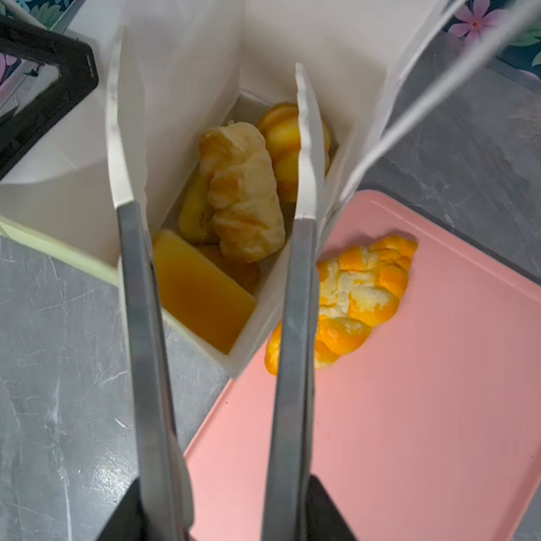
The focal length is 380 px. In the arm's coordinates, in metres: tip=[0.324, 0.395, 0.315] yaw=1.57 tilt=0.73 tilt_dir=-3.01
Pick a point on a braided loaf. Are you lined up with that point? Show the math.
Braided loaf: pixel (366, 291)
Spot straight below the gripper: (219, 495)
Gap right in the image ≈ 0.107 m
Gap up in the image ≈ 0.103 m
Image right, in the arm's axes = (cos(yaw), sin(yaw)) = (cos(1.57), sin(1.57)) = (0.001, 1.000)
Image up, in the arm's axes = (-sin(yaw), cos(yaw)) = (-1.000, 0.001)
Move = gap right × image right + gap up × image up = 0.107 × (0.001, 1.000) + 0.103 × (-1.000, 0.001) = (-0.103, 0.107) m
Target = tip + move = (0.324, 0.395) + (-0.103, 0.107) = (0.221, 0.502) m
Distance to move = √((-0.103)² + 0.107²) = 0.149 m
Lined up (within 0.02 m)? 0.149 ≥ 0.02, so no
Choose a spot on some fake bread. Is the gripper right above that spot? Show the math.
Fake bread: pixel (239, 191)
Spot straight below the gripper: (219, 495)
Gap right in the image ≈ -0.002 m
Gap up in the image ≈ 0.150 m
Image right, in the arm's axes = (cos(yaw), sin(yaw)) = (cos(1.57), sin(1.57)) = (0.001, 1.000)
Image up, in the arm's axes = (-sin(yaw), cos(yaw)) = (-1.000, 0.001)
Move = gap right × image right + gap up × image up = -0.002 × (0.001, 1.000) + 0.150 × (-1.000, 0.001) = (-0.150, -0.002) m
Target = tip + move = (0.324, 0.395) + (-0.150, -0.002) = (0.174, 0.393) m
Distance to move = √((-0.150)² + (-0.002)²) = 0.150 m
Lined up (within 0.02 m)? 0.150 ≥ 0.02, so no
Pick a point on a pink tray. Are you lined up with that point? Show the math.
Pink tray: pixel (447, 449)
Spot straight below the gripper: (219, 495)
Gap right in the image ≈ 0.177 m
Gap up in the image ≈ -0.031 m (measured in the arm's xy plane; from this camera angle, the point appears above the landing spot)
Image right, in the arm's axes = (cos(yaw), sin(yaw)) = (cos(1.57), sin(1.57)) = (0.001, 1.000)
Image up, in the arm's axes = (-sin(yaw), cos(yaw)) = (-1.000, 0.001)
Move = gap right × image right + gap up × image up = 0.177 × (0.001, 1.000) + (-0.031) × (-1.000, 0.001) = (0.031, 0.177) m
Target = tip + move = (0.324, 0.395) + (0.031, 0.177) = (0.355, 0.572) m
Distance to move = √(0.031² + 0.177²) = 0.180 m
Lined up (within 0.02 m)? 0.180 ≥ 0.02, so no
